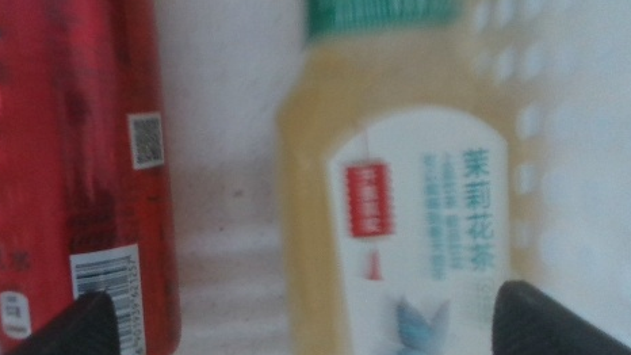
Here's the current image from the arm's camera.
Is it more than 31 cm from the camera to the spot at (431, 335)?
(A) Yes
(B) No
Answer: B
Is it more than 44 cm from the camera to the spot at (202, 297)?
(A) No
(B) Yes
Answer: A
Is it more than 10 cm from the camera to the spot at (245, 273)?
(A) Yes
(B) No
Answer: A
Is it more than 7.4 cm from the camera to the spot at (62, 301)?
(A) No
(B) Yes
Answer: B
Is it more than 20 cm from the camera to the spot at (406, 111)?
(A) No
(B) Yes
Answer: A
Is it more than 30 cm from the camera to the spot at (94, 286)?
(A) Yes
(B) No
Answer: B
